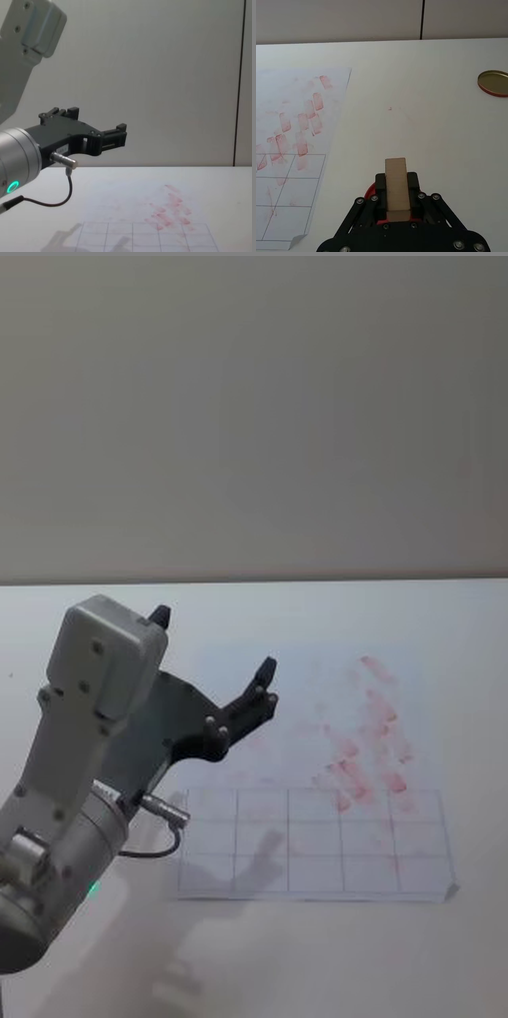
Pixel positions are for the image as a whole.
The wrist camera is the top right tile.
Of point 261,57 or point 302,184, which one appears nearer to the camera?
point 302,184

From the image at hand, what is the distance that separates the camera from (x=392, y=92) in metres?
0.330

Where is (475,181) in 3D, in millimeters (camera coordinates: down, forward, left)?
(64, 230, -107)

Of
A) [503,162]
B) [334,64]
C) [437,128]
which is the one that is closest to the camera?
[503,162]

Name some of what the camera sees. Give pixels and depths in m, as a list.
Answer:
- wooden stamp [396,176]: 0.164 m
- gold-coloured tin lid [499,83]: 0.325 m

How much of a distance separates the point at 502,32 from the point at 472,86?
0.613 feet

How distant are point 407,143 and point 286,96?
0.211 metres

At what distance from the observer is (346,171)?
10.01 inches

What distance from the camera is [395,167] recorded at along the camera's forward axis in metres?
0.168

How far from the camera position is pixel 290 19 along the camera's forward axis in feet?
1.368

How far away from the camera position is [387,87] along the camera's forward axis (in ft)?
1.109

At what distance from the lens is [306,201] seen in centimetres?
23.3

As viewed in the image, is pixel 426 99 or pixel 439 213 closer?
pixel 439 213

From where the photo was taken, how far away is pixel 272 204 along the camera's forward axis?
0.233m

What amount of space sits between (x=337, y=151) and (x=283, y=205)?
3.35 inches

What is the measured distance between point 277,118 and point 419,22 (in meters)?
0.316

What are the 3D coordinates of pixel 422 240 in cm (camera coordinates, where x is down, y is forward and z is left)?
(5.7, 10.1, -2.0)

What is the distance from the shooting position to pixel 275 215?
226 millimetres
